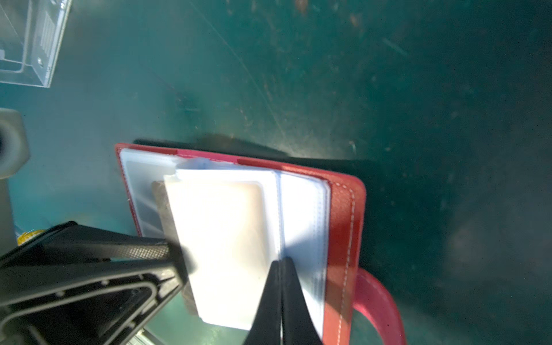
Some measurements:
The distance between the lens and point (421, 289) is 0.076 meters.
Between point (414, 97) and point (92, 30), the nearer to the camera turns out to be point (414, 97).
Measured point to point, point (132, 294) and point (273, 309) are 0.087 meters apart.
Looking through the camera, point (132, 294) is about 0.103 meters away.
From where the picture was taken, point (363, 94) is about 0.067 meters away.
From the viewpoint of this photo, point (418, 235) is 0.071 meters away.
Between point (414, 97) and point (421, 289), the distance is 0.068 meters.
